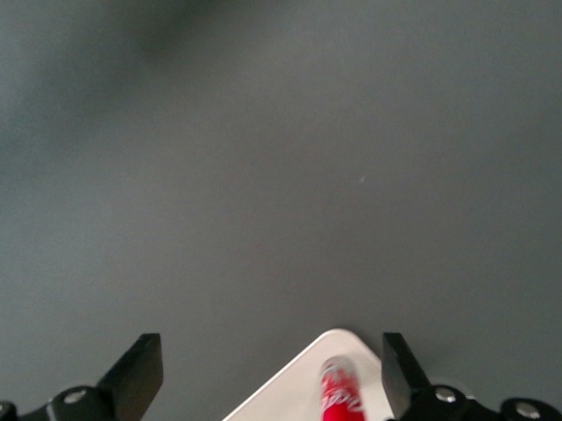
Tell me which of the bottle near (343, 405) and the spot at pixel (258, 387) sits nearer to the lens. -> The bottle near (343, 405)
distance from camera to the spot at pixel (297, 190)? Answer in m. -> Around 0.485 metres
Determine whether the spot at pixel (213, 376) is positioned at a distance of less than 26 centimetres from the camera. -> Nope
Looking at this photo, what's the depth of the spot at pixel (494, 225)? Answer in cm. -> Around 46.9 centimetres
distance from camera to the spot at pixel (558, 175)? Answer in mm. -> Around 459 millimetres
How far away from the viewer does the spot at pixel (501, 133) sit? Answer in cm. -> Around 45.9 centimetres
